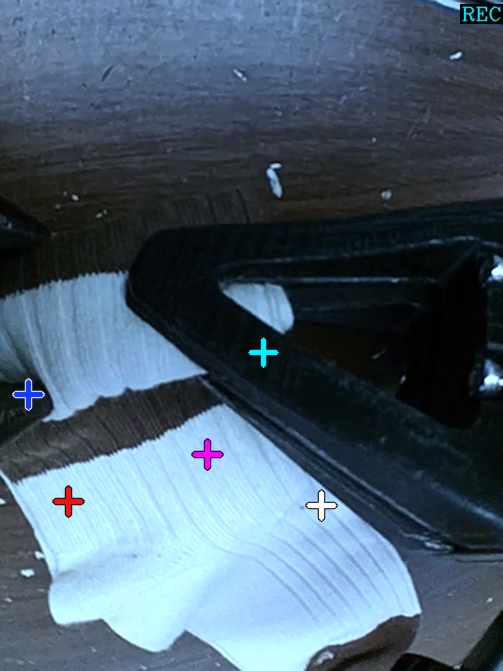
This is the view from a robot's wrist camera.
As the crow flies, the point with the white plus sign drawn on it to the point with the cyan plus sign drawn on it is 83 mm.
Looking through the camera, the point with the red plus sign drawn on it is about 124 mm away.
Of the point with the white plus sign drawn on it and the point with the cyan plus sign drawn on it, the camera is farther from the point with the white plus sign drawn on it.
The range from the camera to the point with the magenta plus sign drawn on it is 127 mm.
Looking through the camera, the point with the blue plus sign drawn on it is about 82 mm away.
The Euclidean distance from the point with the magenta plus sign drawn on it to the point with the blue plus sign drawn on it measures 57 mm.
